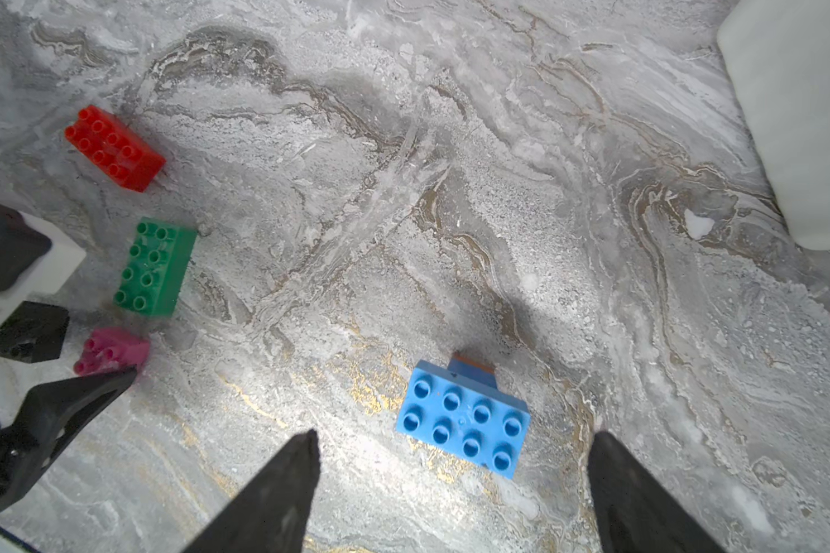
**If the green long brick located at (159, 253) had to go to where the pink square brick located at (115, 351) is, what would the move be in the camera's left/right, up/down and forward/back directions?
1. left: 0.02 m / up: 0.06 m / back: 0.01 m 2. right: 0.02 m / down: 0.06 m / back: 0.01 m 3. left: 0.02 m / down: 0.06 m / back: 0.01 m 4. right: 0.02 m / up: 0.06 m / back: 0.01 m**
3.

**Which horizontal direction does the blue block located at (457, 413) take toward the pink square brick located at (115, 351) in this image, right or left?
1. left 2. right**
1.

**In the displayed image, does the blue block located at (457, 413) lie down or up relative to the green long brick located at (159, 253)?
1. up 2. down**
2.

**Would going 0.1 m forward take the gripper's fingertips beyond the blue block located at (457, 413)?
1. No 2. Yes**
2.

